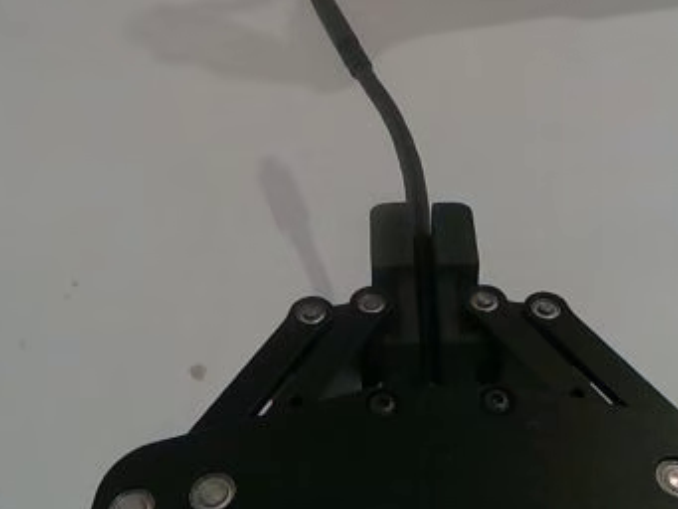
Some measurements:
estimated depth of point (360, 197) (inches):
11.7
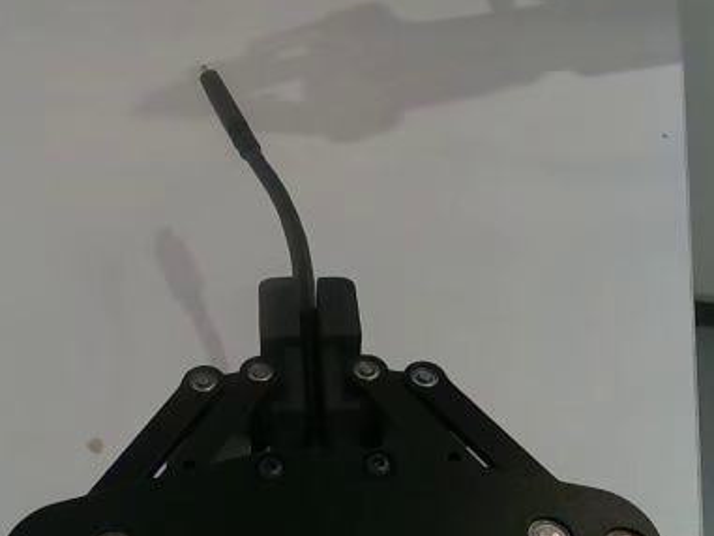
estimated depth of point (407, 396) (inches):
5.8
